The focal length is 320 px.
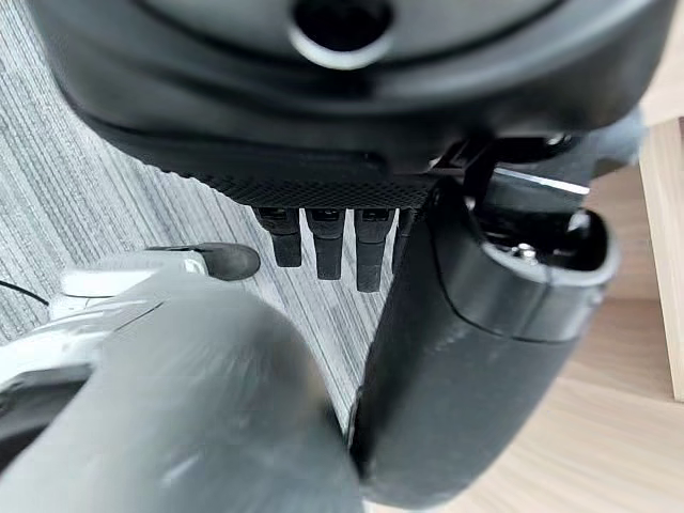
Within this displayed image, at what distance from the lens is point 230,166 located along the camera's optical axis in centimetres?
6.5

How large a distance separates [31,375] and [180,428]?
5.8 centimetres

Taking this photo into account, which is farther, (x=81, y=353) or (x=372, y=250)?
(x=372, y=250)

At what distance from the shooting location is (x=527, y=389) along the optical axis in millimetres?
63

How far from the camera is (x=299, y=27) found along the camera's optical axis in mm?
41

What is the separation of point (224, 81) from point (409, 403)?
6.7 centimetres

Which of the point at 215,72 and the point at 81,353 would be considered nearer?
the point at 215,72

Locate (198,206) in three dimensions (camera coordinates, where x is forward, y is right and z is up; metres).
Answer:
(0.569, -0.279, 0.109)

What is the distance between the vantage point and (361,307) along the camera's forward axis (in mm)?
750

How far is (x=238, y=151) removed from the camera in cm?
6.1

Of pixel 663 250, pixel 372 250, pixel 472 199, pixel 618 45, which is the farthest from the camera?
pixel 663 250

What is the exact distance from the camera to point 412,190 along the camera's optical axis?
83 millimetres

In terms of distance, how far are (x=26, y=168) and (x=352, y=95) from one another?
0.638m

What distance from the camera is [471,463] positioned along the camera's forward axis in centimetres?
7.7

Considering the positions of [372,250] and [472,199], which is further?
[372,250]

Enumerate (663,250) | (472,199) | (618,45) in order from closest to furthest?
1. (618,45)
2. (472,199)
3. (663,250)

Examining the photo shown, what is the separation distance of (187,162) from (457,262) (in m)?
0.054

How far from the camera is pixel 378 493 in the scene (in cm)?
9.1

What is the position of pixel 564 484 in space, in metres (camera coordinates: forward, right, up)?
(0.452, 0.287, -0.300)

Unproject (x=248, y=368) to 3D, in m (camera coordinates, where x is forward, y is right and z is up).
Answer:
(0.093, -0.031, -0.028)

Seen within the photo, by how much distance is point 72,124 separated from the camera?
48.3 cm

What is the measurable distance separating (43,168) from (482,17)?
25.51 inches
